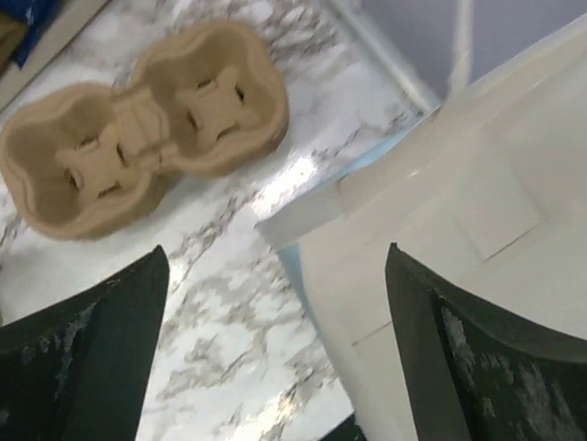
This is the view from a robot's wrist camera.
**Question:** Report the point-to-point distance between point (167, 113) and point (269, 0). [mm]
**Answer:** Estimated: 169 millimeters.

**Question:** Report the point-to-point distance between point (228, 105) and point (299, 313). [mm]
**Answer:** Estimated: 190 millimeters.

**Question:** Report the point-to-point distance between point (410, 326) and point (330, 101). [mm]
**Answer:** Estimated: 321 millimeters.

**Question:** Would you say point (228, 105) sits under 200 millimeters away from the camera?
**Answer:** nope

